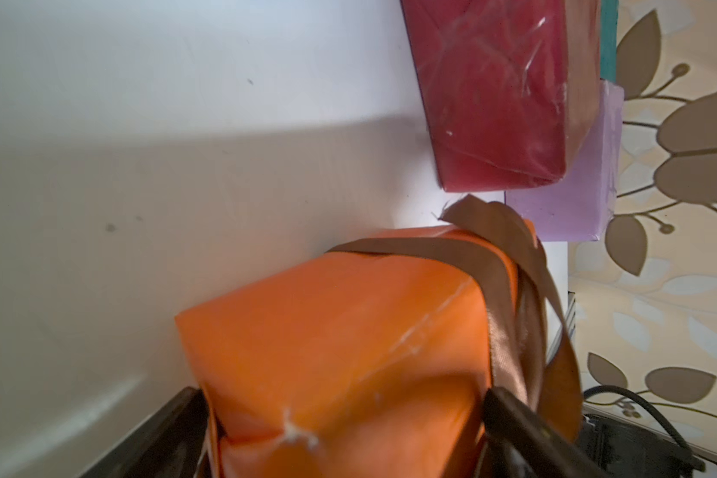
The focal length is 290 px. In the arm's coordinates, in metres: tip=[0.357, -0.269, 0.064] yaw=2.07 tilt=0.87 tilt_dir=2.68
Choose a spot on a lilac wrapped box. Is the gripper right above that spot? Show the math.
Lilac wrapped box: pixel (567, 195)
Where the gripper would land: (346, 402)
Gap right in the picture: about 0.264 m
Gap up in the picture: about 0.084 m
Picture right, in the arm's axes = (cos(yaw), sin(yaw)) = (cos(2.07), sin(2.07)) = (-0.479, 0.878)
Picture up, in the arm's axes = (-sin(yaw), cos(yaw)) = (-0.878, -0.479)
Move = gap right * picture right + gap up * picture up = 0.264 * (-0.479, 0.878) + 0.084 * (-0.878, -0.479) = (-0.200, 0.192) m
New position = tip + move = (0.357, -0.269) + (-0.200, 0.192) = (0.157, -0.077) m
Length of the move = sqrt((-0.200)^2 + 0.192^2) = 0.277 m
Lined up (within 0.02 m)? 0.277 >= 0.02, so no
